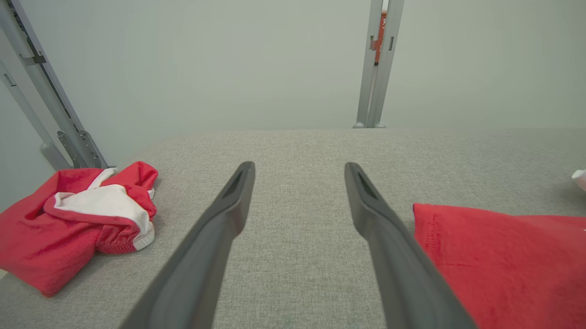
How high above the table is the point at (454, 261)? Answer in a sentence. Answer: The point at (454, 261) is 0.8 inches above the table.
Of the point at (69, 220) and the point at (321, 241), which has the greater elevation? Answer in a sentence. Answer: The one that's higher is the point at (69, 220).
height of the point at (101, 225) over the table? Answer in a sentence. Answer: Measured up from the table, the point at (101, 225) is at 1.5 inches.
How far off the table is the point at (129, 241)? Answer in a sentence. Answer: The point at (129, 241) is 0.7 inches above the table.
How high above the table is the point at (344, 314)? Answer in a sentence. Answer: Relative to the table, the height of the point at (344, 314) is 0.0 inches.
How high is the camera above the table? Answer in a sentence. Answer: The lens's height over the table is 7.9 inches.
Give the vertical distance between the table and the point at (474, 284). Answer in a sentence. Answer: The point at (474, 284) is 0.8 inches above the table.
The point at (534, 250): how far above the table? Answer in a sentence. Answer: The point at (534, 250) is 1.4 inches above the table.
